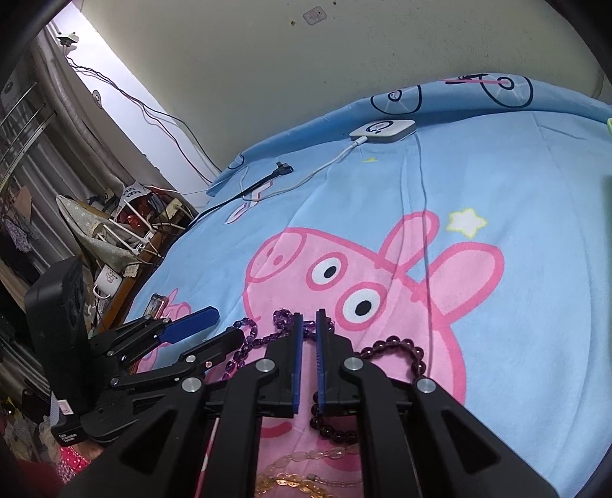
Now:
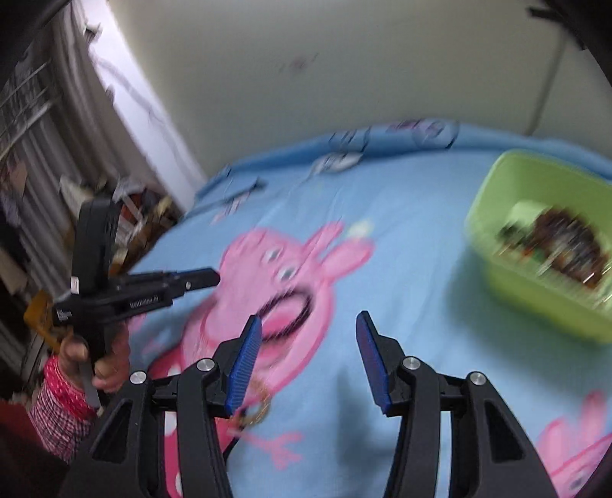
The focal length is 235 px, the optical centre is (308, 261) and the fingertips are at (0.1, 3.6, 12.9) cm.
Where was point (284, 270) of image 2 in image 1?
[355, 298]
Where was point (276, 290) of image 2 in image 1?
[353, 336]
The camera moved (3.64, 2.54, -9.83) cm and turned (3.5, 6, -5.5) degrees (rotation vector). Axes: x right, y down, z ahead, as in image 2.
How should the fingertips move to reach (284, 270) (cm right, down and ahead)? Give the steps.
Same point in image 1: (355, 298)
Lens distortion: small
Corrected for the turn = (355, 298) rotated by (-3.5, -6, 5.5) degrees = (326, 315)
Shift in y = 315 − 270 = 45 px
Pixels from centre = 315 − 261 = 54 px
Depth = (focal length × move down − pixels from centre × move ahead) / shift = (235 × 2.54 − 54 × (-9.83)) / 45 = (596.9 − (-530.82)) / 45 = 1127.72 / 45 = 25.1 cm
Right of the camera = (x − centre x) × depth / focal length = (284 − 308) × 25.1 / 235 = -2.6 cm
Down from the camera = (y − centre y) × depth / focal length = (270 − 261) × 25.1 / 235 = 1.0 cm
From the fingertips = (right, down, depth) − fingertips = (-2.6, 1.0, 25.1) − (0.1, 3.6, 12.9) = (-2.7, -2.6, 12.2) cm
Between the fingers? no
